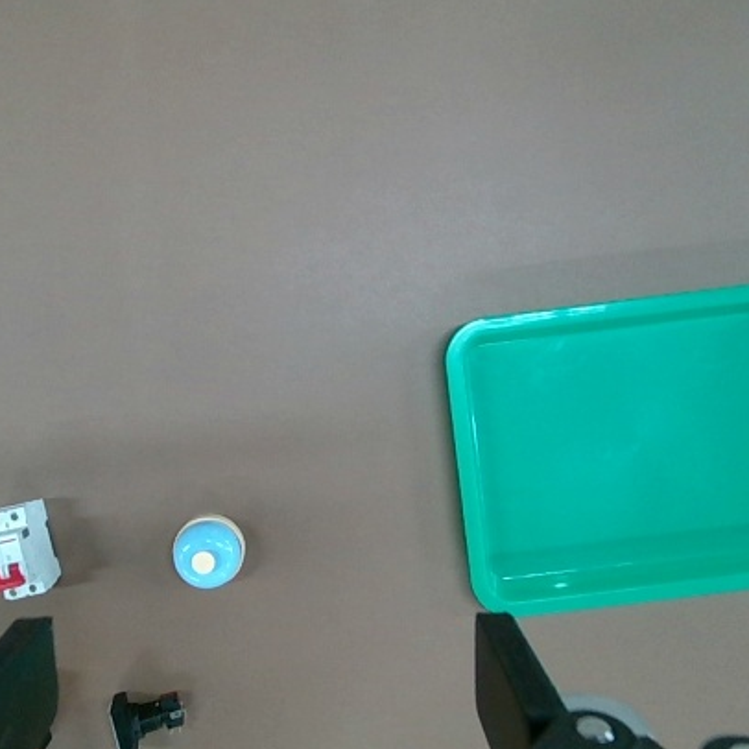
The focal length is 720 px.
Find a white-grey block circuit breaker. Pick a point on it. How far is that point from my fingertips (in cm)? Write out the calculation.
Where the fingertips would meet: at (265, 628), depth ≈ 16.4 cm
White-grey block circuit breaker: at (19, 563), depth ≈ 58.8 cm
Forward = object depth − fingertip depth = 58.8 − 16.4 = 42.4 cm
Right of the fingertips ≈ -23.2 cm
Down from the fingertips ≈ 10.2 cm
Straight-line distance = √(forward² + right² + down²) = √(42.4² + (-23.2)² + 10.2²) = 49.4 cm
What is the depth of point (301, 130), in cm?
63.7
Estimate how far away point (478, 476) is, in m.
0.625
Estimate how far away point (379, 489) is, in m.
0.649
